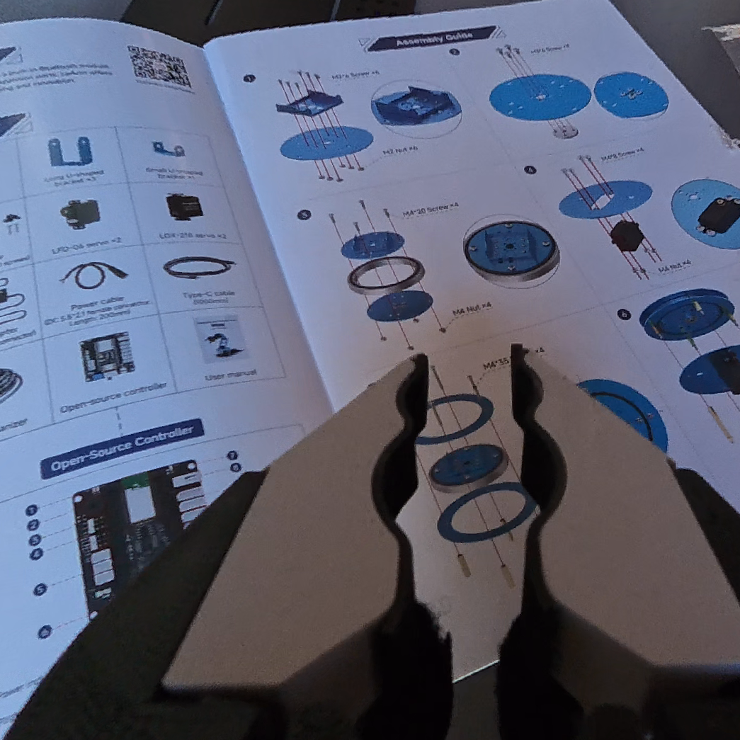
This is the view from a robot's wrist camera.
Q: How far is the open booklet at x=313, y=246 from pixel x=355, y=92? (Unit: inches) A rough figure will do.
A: approx. 4 in
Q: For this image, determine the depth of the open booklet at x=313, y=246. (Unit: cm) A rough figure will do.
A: approx. 22 cm
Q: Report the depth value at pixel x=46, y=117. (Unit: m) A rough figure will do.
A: approx. 0.24 m
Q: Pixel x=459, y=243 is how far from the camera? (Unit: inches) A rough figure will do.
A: approx. 9 in
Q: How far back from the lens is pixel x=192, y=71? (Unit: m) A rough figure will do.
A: approx. 0.27 m
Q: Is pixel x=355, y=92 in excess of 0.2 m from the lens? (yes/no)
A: yes
